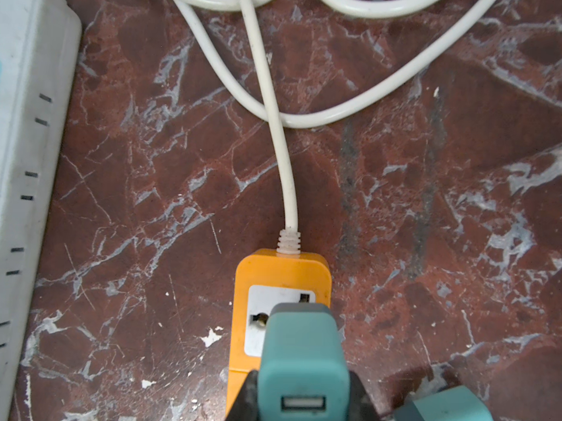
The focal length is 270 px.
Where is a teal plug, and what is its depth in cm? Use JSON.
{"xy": [304, 374], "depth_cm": 7.6}
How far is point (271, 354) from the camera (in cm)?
8.1
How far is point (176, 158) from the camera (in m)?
0.17
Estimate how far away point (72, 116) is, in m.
0.17
